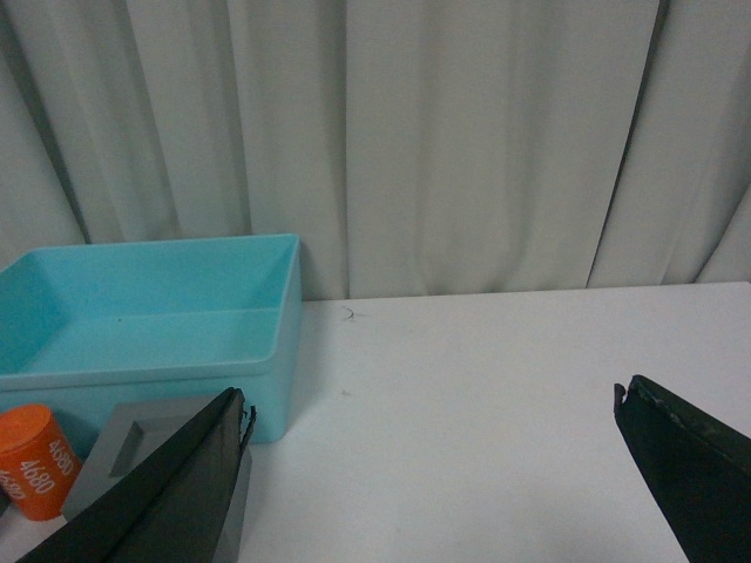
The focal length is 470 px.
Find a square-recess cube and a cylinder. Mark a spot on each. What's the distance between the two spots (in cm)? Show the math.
Square-recess cube: at (130, 440), depth ≈ 32.7 cm
Cylinder: at (35, 461), depth ≈ 33.2 cm
Gap across the image ≈ 7.3 cm
Depth gap = 33.2 − 32.7 = 0.5 cm
Total distance = √(gap across the image² + depth gap²) = √(7.3² + 0.5²) = 7.3 cm
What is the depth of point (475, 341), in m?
0.537
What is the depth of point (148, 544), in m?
0.066
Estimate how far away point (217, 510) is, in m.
0.087
